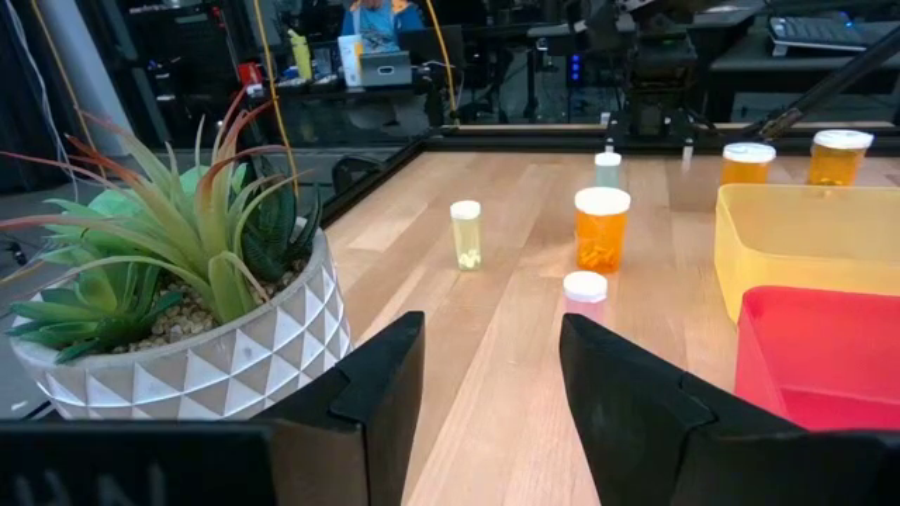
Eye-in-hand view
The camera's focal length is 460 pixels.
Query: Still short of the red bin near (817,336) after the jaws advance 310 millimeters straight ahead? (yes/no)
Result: no
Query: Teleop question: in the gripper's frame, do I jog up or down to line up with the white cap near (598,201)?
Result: down
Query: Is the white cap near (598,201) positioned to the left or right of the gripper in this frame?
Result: right
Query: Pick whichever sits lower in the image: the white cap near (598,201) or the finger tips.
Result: the finger tips
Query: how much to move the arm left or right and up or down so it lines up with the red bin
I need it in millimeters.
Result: 197 right; 74 down
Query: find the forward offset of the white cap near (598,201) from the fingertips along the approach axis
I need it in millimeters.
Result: 285
